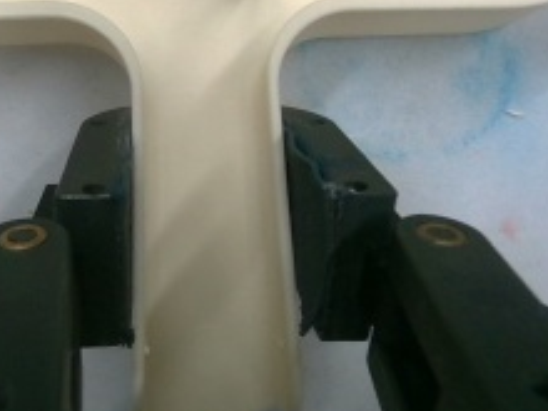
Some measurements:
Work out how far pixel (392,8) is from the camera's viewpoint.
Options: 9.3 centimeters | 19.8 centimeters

9.3 centimeters

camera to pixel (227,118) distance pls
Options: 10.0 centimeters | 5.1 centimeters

10.0 centimeters

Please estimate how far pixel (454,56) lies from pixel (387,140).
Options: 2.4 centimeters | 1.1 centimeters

2.4 centimeters

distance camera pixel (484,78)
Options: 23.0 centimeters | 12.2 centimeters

12.2 centimeters

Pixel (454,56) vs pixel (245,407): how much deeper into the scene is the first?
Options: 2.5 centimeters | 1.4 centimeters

2.5 centimeters

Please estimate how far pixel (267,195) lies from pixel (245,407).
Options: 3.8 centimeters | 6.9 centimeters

3.8 centimeters

